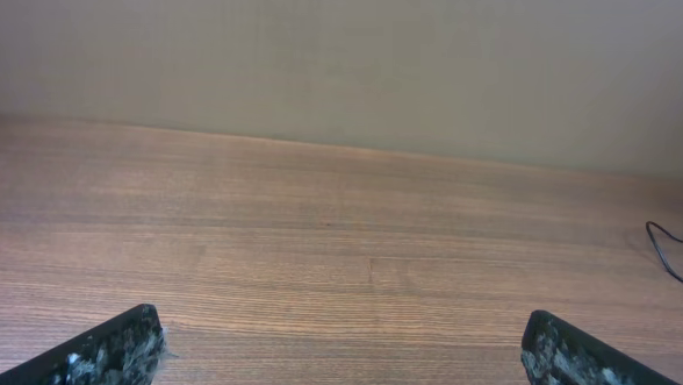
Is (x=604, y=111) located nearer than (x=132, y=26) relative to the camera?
No

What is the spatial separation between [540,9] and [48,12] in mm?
693

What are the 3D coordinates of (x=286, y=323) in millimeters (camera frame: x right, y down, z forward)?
(-44, 105, 302)

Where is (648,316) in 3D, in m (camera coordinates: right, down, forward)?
(0.301, 0.122, 0.360)

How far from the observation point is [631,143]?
0.677 m

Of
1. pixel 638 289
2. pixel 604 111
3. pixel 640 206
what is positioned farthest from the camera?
pixel 604 111

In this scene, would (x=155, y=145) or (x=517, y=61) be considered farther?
(x=517, y=61)

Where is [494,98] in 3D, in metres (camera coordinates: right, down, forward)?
(0.253, -0.156, 0.618)

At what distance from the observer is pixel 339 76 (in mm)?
585

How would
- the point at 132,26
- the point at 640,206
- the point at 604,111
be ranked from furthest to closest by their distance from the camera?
1. the point at 604,111
2. the point at 640,206
3. the point at 132,26

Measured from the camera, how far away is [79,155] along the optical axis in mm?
490

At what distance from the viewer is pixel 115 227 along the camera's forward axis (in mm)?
377

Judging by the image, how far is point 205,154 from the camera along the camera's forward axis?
535 millimetres

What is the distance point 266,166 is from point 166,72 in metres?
0.216

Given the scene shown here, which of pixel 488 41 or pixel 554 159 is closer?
pixel 488 41

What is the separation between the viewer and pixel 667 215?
0.554 meters

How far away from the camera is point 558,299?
0.367m

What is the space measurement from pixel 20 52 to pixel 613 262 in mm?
826

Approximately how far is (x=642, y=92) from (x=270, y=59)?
624 millimetres

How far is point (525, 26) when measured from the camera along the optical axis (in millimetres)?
562

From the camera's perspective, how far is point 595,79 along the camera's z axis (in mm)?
612

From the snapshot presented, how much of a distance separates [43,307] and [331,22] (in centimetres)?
47.2
